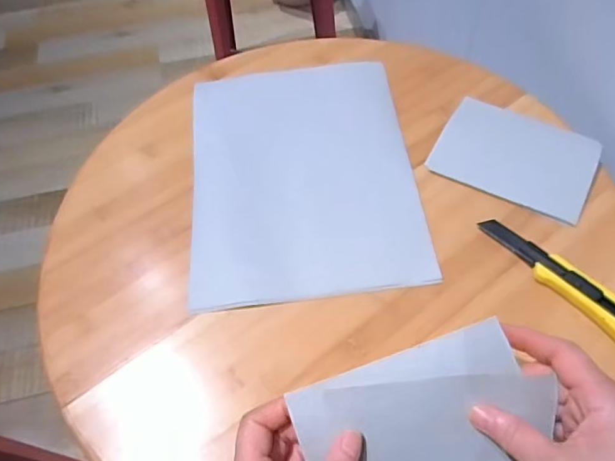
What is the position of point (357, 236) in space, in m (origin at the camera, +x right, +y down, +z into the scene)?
(0.050, 0.006, 0.498)

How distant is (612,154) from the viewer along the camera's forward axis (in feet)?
1.780

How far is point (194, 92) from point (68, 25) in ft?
3.814

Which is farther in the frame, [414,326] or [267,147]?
[267,147]

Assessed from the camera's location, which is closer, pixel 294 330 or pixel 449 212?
pixel 294 330

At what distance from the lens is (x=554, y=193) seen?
0.498m

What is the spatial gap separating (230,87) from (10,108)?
39.90 inches

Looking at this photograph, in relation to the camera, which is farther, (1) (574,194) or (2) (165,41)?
(2) (165,41)

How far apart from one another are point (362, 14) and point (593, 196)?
1.028 metres

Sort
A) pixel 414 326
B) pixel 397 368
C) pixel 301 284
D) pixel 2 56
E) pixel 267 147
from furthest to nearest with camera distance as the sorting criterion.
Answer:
pixel 2 56, pixel 267 147, pixel 301 284, pixel 414 326, pixel 397 368

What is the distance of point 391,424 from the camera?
326mm

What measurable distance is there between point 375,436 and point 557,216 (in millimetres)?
297

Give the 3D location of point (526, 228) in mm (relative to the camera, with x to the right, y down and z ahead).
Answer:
(212, -1, 477)

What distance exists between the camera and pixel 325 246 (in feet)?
1.635

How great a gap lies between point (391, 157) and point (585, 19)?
10.79 inches

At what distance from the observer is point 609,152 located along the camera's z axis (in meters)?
0.547

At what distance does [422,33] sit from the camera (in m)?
0.956

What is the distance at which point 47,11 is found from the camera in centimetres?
152.7

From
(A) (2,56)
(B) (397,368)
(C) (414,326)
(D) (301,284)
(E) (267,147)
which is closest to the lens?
(B) (397,368)

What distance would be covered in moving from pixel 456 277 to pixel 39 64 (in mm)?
1407

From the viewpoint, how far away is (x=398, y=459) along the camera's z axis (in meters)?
0.329

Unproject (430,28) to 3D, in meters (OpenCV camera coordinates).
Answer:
(0.228, -0.373, 0.913)

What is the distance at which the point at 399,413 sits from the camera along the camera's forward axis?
0.325 m
